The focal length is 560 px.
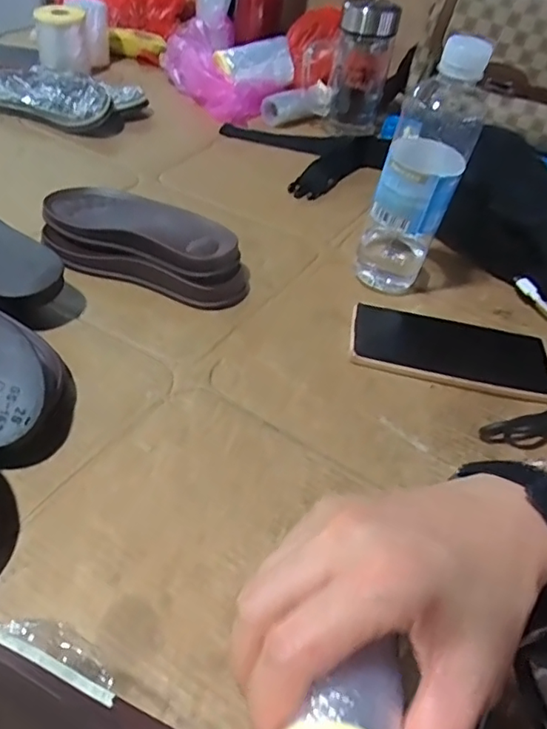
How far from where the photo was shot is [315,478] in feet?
1.218

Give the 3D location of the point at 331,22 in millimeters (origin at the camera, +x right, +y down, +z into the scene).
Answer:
(82, -490, 826)

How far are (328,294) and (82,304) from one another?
22.5cm

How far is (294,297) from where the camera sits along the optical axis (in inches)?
20.58

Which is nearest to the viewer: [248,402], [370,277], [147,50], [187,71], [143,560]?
[143,560]

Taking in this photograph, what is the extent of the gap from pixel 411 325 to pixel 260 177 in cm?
28.2

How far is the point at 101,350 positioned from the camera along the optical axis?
1.428 ft

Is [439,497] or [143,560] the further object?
[143,560]

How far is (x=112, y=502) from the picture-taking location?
0.334m

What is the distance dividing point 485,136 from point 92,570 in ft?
1.753

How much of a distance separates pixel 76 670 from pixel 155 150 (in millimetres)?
642

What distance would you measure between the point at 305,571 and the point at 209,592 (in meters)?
0.127

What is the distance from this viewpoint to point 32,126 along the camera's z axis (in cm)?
71.5

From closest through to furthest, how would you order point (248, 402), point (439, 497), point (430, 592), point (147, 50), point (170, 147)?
point (430, 592) → point (439, 497) → point (248, 402) → point (170, 147) → point (147, 50)

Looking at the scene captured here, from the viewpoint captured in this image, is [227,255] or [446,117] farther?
[227,255]

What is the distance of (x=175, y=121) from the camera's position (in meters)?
0.787

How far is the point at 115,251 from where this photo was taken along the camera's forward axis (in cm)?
50.0

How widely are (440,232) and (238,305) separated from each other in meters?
0.250

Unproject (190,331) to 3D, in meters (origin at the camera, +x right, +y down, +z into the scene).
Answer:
(-0.070, -0.027, 0.463)

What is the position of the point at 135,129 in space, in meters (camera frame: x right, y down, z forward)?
(-0.189, -0.319, 0.760)

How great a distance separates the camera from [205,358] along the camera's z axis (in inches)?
17.55

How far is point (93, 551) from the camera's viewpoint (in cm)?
31.1

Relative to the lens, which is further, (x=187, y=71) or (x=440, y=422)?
(x=187, y=71)
